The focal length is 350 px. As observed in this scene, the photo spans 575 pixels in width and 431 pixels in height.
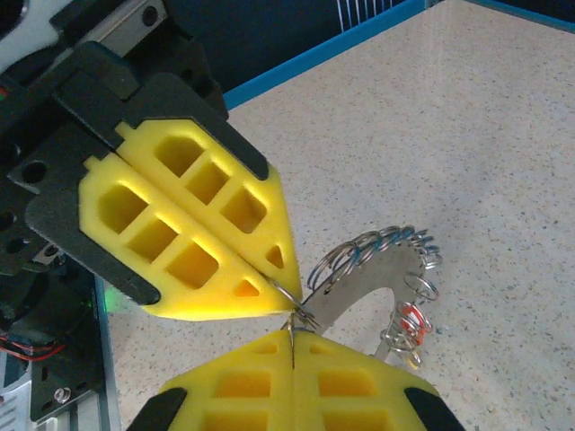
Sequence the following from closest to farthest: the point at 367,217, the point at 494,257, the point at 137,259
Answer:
the point at 137,259, the point at 494,257, the point at 367,217

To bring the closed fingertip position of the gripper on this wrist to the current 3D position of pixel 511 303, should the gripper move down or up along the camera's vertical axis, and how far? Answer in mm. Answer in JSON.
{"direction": "down", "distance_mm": 36}

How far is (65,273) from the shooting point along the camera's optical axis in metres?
0.424

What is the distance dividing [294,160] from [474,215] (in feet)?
0.742

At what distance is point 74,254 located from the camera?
0.271 ft

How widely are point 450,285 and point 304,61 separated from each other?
1.547ft

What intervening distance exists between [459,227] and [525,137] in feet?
0.483

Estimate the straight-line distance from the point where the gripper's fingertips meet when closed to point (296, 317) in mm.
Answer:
11

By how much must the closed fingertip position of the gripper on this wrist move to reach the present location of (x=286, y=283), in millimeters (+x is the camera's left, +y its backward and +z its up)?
(2, -3, 17)

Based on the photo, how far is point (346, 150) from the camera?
0.452 m

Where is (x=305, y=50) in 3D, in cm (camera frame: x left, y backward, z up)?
(-3.2, -66.3, 31.9)

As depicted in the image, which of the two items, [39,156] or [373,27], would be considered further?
[373,27]

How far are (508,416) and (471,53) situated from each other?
0.480 metres

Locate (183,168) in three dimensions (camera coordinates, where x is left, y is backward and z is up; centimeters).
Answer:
(3.0, -9.9, 1.4)

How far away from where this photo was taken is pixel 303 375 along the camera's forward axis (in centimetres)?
6.7

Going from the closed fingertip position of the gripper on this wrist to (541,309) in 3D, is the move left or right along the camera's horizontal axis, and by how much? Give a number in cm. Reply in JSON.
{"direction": "right", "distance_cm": 20.3}

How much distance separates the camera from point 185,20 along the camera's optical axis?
0.539m

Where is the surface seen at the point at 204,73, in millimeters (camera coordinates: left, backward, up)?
(32, -133, 55)

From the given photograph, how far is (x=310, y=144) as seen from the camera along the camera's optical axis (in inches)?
18.80

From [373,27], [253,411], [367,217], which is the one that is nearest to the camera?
[253,411]

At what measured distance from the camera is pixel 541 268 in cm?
30.1

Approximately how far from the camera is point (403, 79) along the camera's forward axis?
51.4cm

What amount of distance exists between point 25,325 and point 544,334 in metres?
0.447

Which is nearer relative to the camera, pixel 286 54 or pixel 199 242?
pixel 199 242

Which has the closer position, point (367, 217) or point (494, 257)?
point (494, 257)

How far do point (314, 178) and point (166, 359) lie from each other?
0.259m

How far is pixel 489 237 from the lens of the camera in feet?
1.085
